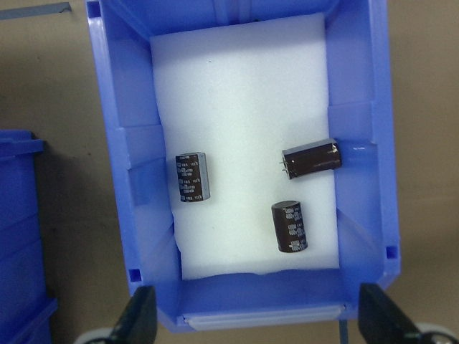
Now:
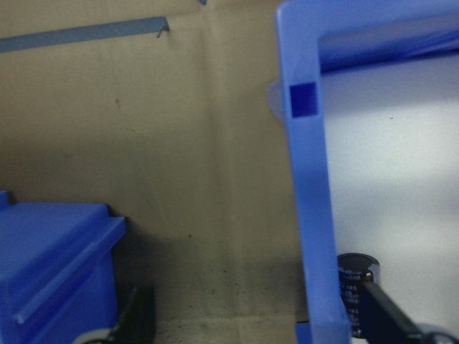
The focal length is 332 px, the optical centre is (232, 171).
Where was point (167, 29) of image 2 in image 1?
[70, 10]
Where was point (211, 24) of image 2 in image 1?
hidden
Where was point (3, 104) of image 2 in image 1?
out of view
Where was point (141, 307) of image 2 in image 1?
on the gripper
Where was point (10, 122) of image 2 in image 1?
out of view
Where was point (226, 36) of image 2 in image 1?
hidden
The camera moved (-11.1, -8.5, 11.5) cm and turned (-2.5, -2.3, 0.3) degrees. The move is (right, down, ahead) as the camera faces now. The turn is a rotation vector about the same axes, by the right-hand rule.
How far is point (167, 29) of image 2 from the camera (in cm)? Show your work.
Same point in image 1: (70, 10)
Lens distortion: small
Without the rotation = (70, 10) rotated by (2.5, 2.3, -0.3) degrees = (82, -4)
Disparity in x = 82 − 167 = -85 px
Pixels from centre = 82 − 232 = -150 px
Depth = (focal length × move right − pixels from centre × move ahead) / disparity = (332 × (-11.1) − (-150) × 11.5) / (-85) = (-3685.2 − (-1725)) / (-85) = -1960.2 / (-85) = 23.1 cm
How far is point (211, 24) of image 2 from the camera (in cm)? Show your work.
Same point in image 1: hidden, so can't triangulate
Depth ≈ 22.5 cm
